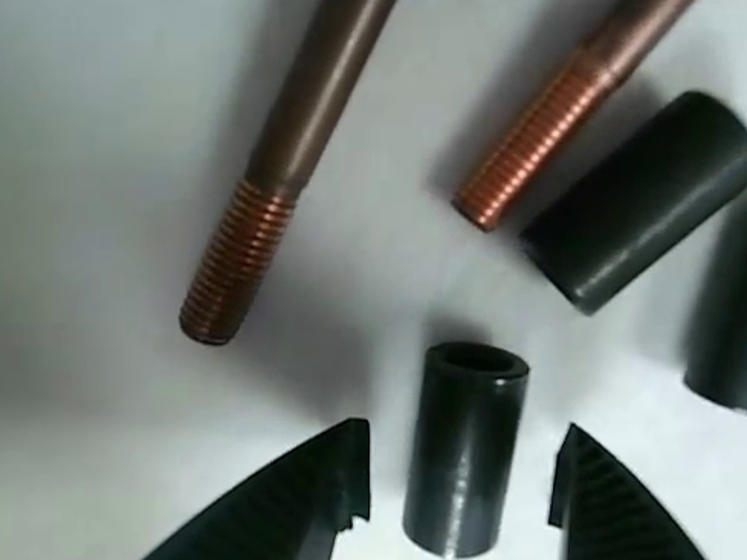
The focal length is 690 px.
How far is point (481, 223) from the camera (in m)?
0.110
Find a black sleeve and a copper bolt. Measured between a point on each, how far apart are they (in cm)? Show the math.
Black sleeve: pixel (466, 467), depth ≈ 11.5 cm
Copper bolt: pixel (578, 102), depth ≈ 10.4 cm
Gap across the image ≈ 5.9 cm
Depth gap = 11.5 − 10.4 = 1.1 cm
Straight-line distance = √(gap across the image² + depth gap²) = √(5.9² + 1.1²) = 6.0 cm
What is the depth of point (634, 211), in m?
0.104
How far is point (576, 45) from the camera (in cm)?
10.9
